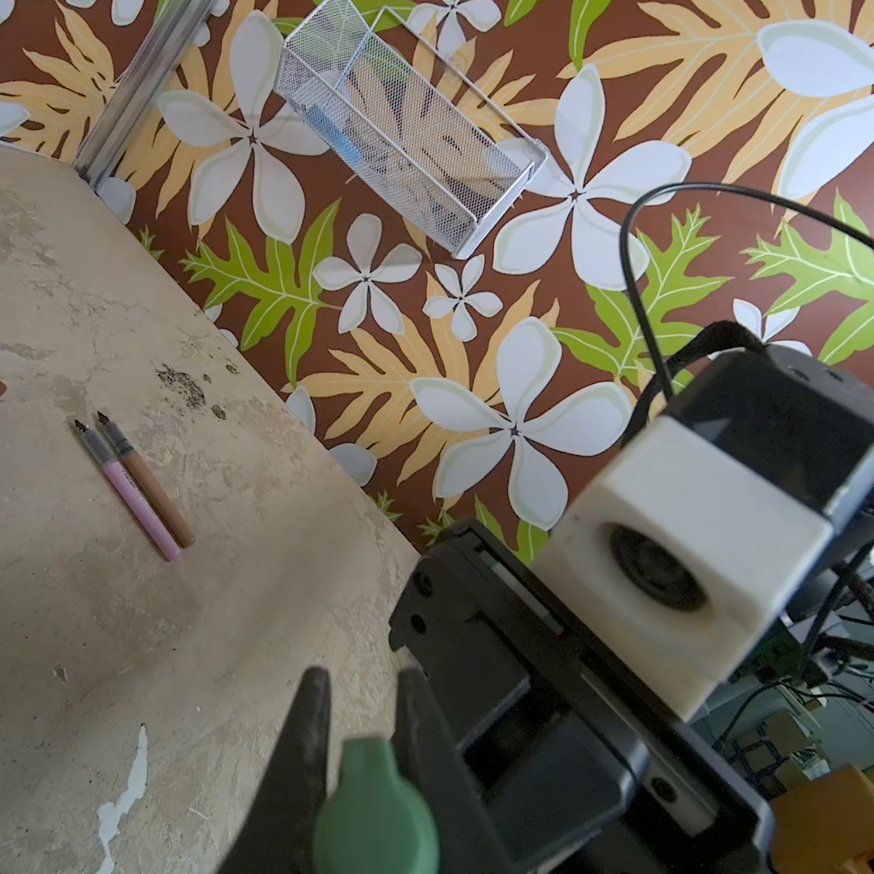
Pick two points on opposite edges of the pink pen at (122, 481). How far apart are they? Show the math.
Physical size: about 11.7 cm
Edge pixels: (82, 423), (175, 559)
Size in pixels = sqrt((175 - 82)^2 + (559 - 423)^2) = 165 px
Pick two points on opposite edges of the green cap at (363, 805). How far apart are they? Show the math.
Physical size: about 1.3 cm
Edge pixels: (322, 805), (427, 805)
Size in pixels = 427 - 322 = 105 px
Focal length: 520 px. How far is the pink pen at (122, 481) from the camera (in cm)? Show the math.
Depth = focal length * physical size / size in pixels = 520 * 11.7 / 165 = 36.9 cm
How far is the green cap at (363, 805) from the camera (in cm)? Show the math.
Depth = focal length * physical size / size in pixels = 520 * 1.3 / 105 = 6.4 cm
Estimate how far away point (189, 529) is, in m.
0.39
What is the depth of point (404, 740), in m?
0.07
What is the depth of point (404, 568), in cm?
61.7
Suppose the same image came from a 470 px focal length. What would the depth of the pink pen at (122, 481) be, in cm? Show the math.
Depth = focal length * physical size / size in pixels = 470 * 11.7 / 165 = 33.3 cm
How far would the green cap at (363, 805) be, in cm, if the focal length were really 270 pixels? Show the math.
Depth = focal length * physical size / size in pixels = 270 * 1.3 / 105 = 3.3 cm
